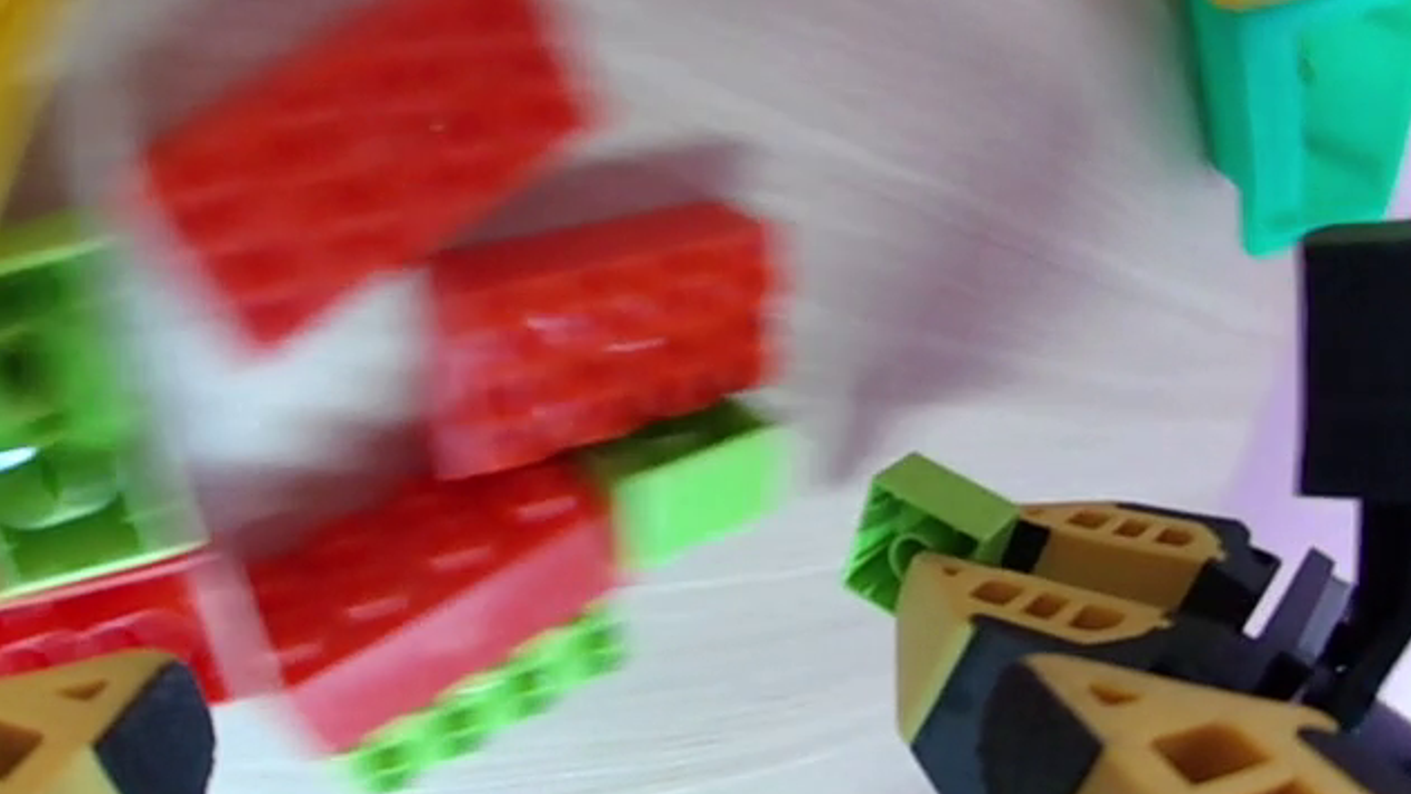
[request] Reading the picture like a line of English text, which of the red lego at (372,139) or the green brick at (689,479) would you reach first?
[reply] the red lego
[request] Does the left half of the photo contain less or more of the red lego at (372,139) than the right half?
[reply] more
